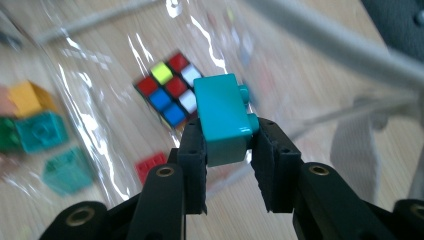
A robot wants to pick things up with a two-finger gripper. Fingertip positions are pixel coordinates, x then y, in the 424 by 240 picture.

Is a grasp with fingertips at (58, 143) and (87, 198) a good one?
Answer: No

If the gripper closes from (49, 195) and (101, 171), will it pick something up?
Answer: Yes

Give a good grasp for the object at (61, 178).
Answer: [[32, 188], [109, 159]]

